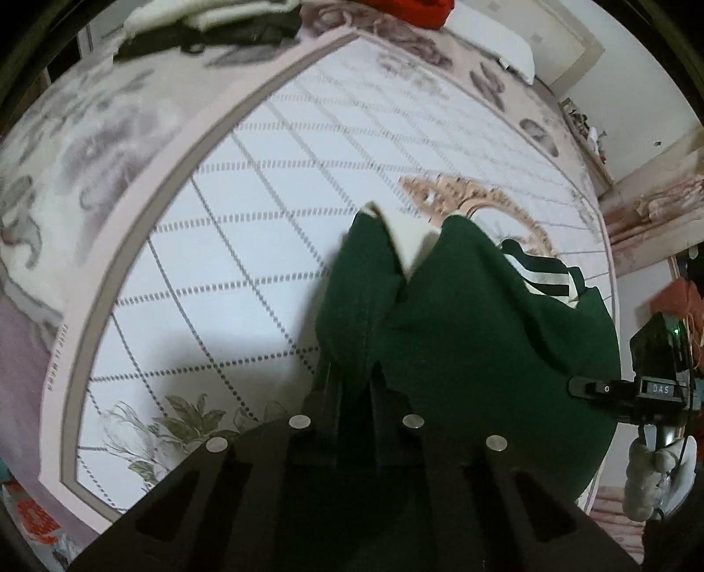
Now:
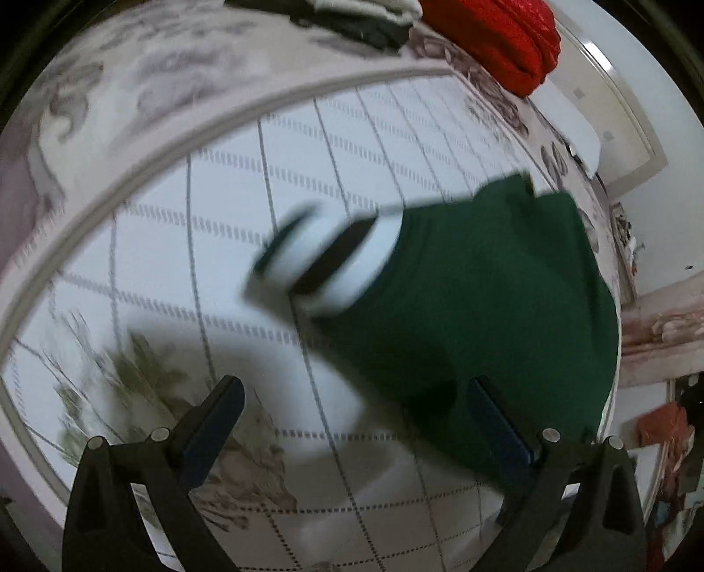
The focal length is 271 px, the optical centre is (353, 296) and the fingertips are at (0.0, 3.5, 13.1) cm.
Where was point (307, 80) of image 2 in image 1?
[220, 113]
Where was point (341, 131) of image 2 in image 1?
[265, 152]
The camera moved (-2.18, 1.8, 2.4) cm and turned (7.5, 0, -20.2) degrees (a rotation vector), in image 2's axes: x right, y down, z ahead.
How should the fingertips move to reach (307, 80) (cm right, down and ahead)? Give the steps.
In image 1: (220, 113)
Lens distortion: large, but it has little effect on this depth
Corrected for the turn = (220, 113) rotated by (-7.5, 0, 20.2) degrees = (291, 129)
Parallax in y = 129 − 80 = 49 px
Pixels from centre = 129 − 296 = -167 px
Depth = (focal length × move down − pixels from centre × move ahead) / parallax = (271 × 1.8 − (-167) × 2.4) / 49 = (487.8 − (-400.8)) / 49 = 888.6 / 49 = 18.1 cm
Right of the camera ≈ -4.1 cm
Down from the camera ≈ -19.3 cm
Offset = (right, down, depth) − fingertips = (-4.1, -19.3, 18.1) − (0.0, 3.5, 13.1) = (-4.1, -22.8, 5.0) cm
Would closing now pinch that exact spot? no
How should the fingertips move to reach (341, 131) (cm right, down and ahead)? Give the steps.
In image 1: (265, 152)
Lens distortion: large, but it has little effect on this depth
Corrected for the turn = (265, 152) rotated by (-7.5, 0, 20.2) degrees = (316, 175)
Parallax in y = 175 − 131 = 44 px
Pixels from centre = 175 − 296 = -121 px
Depth = (focal length × move down − pixels from centre × move ahead) / parallax = (271 × 1.8 − (-121) × 2.4) / 44 = (487.8 − (-290.4)) / 44 = 778.2 / 44 = 17.7 cm
Right of the camera ≈ -0.9 cm
Down from the camera ≈ -12.5 cm
Offset = (right, down, depth) − fingertips = (-0.9, -12.5, 17.7) − (0.0, 3.5, 13.1) = (-0.9, -16.0, 4.6) cm
Would closing now pinch that exact spot? no
